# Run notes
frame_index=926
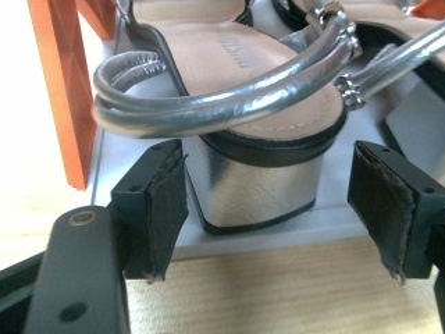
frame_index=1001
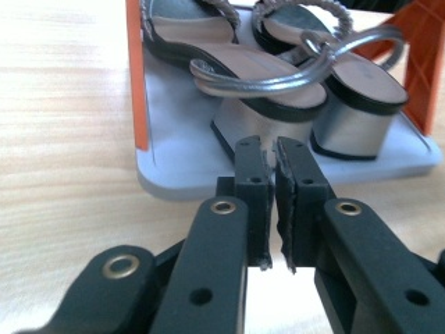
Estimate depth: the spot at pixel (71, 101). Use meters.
0.216
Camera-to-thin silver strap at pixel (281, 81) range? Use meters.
0.131
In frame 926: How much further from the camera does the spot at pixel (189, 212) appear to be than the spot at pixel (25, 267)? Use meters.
0.056
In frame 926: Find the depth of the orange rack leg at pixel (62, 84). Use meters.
0.117
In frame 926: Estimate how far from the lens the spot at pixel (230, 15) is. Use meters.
0.198
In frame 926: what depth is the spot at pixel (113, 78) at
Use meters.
0.086
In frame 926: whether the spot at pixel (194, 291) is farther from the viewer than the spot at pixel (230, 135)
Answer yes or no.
Yes
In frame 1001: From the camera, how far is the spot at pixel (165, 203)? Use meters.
0.176
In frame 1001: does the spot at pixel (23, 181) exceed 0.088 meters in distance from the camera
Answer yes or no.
Yes
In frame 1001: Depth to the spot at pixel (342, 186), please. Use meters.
0.207
